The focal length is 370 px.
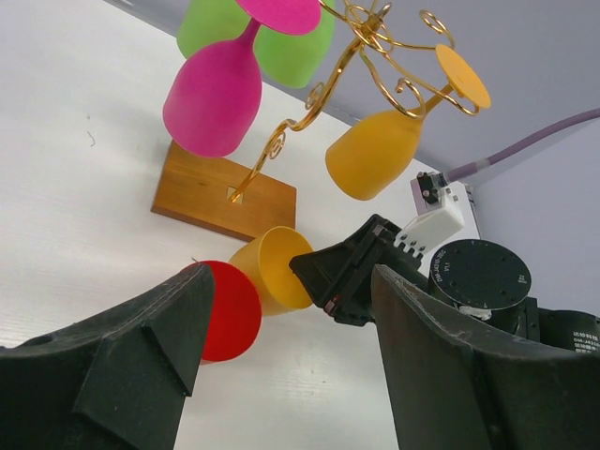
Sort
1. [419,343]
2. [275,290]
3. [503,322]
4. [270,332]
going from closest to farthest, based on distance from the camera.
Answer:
[419,343]
[503,322]
[275,290]
[270,332]

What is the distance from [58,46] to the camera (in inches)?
20.17

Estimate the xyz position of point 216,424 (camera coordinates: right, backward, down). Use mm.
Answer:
(-102, -421, 226)

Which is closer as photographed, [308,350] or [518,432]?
[518,432]

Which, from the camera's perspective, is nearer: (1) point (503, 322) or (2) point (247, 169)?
(1) point (503, 322)

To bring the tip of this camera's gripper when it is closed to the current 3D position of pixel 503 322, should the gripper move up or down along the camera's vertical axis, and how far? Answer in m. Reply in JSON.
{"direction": "down", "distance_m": 0.040}

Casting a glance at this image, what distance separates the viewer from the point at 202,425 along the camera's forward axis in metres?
0.41

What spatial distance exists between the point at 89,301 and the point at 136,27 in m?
0.47

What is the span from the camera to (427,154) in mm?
977

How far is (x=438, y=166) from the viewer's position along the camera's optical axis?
1022 mm

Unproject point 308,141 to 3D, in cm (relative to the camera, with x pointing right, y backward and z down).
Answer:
(1.0, -73.3, -17.5)

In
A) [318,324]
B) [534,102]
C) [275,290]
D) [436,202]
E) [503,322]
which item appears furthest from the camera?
[534,102]

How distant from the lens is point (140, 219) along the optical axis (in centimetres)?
47.3

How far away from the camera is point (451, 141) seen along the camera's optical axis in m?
0.93

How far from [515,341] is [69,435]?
0.09 meters

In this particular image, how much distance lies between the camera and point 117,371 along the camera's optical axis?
7.4 cm

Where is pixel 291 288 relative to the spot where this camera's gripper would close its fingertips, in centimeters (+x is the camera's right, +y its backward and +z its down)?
(-0.8, -21.8, 4.3)

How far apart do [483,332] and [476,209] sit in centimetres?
111.5

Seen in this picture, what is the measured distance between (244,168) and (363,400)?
399 millimetres

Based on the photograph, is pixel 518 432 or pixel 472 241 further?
pixel 472 241

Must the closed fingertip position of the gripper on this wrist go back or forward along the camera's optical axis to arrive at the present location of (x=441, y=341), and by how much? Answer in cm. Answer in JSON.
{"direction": "back", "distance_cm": 7.6}

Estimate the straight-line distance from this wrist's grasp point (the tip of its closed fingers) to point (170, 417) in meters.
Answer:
0.07

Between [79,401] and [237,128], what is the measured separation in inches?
11.95

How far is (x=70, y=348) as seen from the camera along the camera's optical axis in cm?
6.4

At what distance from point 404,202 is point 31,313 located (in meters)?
0.70

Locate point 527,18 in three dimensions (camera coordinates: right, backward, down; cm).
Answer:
(40.3, -65.5, -38.0)

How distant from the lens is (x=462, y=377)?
62 mm
